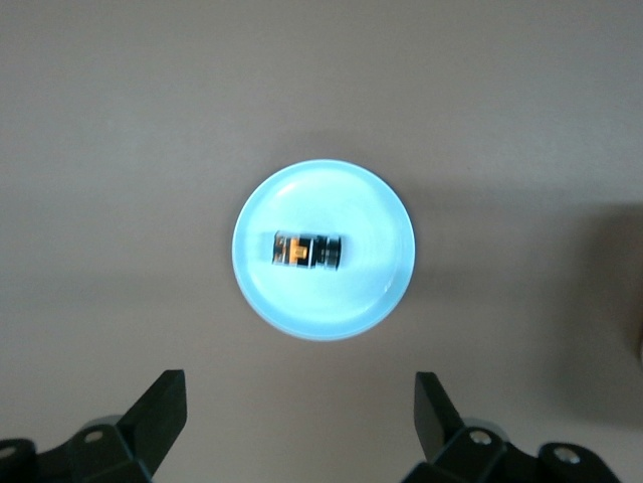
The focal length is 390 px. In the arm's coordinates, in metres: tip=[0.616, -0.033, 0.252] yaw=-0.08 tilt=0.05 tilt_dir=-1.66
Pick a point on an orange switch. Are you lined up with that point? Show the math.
Orange switch: at (308, 251)
Spot straight below the gripper: (315, 271)
Error right in the picture ~ -0.005 m
Error up in the picture ~ 0.027 m
Picture right, in the arm's axes = (cos(yaw), sin(yaw)) = (cos(-0.08), sin(-0.08)) = (0.997, -0.080)
Picture up, in the arm's axes = (-sin(yaw), cos(yaw)) = (0.080, 0.997)
Move = error right * picture right + error up * picture up = -0.005 * (0.997, -0.080) + 0.027 * (0.080, 0.997) = (-0.003, 0.027) m
Goal = tip + move = (0.616, -0.033) + (-0.003, 0.027) = (0.613, -0.006) m
Length of the move = sqrt((-0.003)**2 + 0.027**2) = 0.027 m
Lined up (within 0.02 m)? 0.027 >= 0.02, so no
